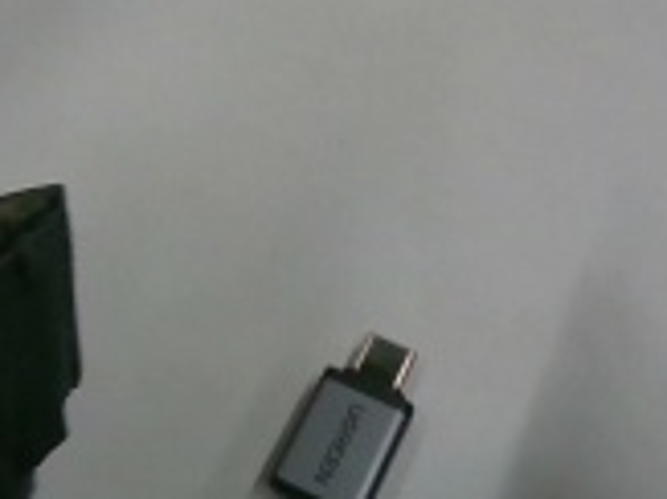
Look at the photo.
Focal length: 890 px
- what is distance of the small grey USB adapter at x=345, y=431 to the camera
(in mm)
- ~126 mm
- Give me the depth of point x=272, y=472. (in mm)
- ~123 mm
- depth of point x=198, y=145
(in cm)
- ~15.7 cm
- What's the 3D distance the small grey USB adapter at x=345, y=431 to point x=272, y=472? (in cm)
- ~1.2 cm
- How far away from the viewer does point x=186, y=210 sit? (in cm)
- ~15.1 cm
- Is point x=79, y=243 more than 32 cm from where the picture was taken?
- no
